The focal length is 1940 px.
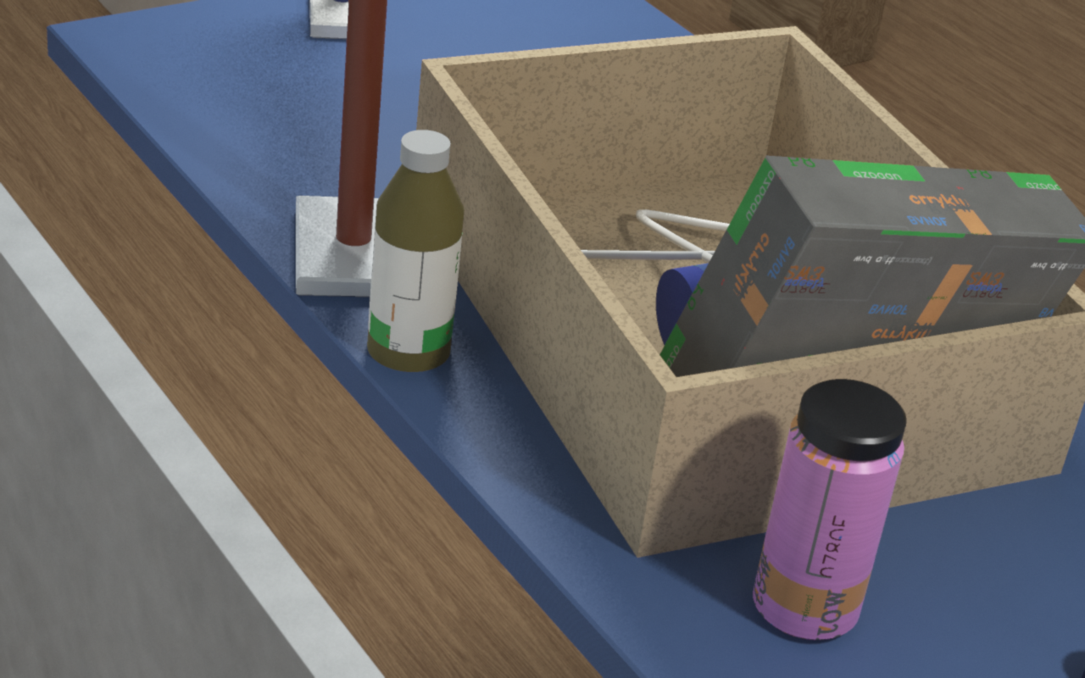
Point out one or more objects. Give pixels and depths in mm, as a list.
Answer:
- jar (829, 508): 1024 mm

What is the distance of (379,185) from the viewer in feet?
4.726

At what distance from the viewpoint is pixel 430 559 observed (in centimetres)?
249.5

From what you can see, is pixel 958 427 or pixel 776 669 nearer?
pixel 776 669

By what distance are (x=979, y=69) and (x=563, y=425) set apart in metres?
2.864

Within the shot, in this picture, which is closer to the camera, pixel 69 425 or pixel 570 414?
pixel 69 425

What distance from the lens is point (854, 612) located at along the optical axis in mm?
1076

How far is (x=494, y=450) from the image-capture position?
119.4cm

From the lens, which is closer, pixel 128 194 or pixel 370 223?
pixel 370 223

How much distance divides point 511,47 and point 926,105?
221.0 centimetres

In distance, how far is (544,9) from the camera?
172.0cm

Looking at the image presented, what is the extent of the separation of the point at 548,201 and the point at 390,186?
262 millimetres

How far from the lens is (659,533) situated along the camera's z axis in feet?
3.678

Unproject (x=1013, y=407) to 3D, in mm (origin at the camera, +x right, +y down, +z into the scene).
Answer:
(287, 42, 1180)

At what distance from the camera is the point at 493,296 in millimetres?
1285

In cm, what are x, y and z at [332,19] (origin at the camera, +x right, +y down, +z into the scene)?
(-17.6, -26.9, 162.6)

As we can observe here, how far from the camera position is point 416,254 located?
1200 mm

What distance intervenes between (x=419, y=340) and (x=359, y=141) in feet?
0.493
